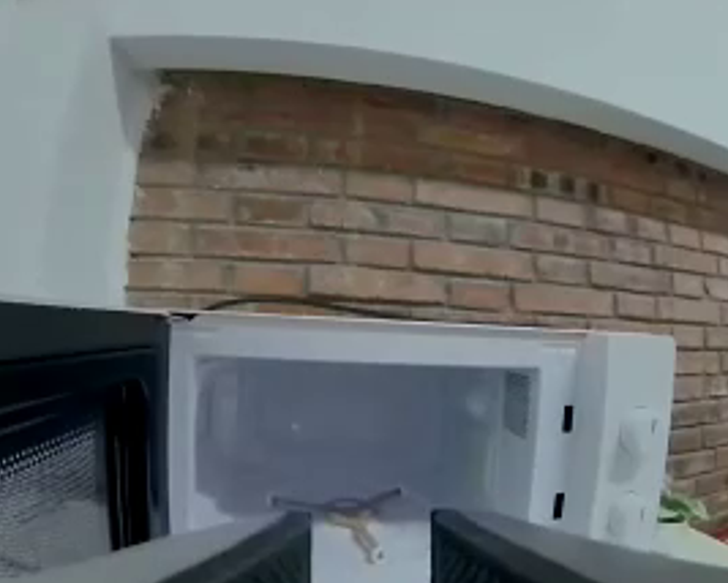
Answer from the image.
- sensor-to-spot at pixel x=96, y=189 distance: 0.535 m
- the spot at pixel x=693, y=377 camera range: 0.778 m
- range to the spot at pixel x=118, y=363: 0.202 m
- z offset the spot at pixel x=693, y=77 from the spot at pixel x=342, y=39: 0.121 m
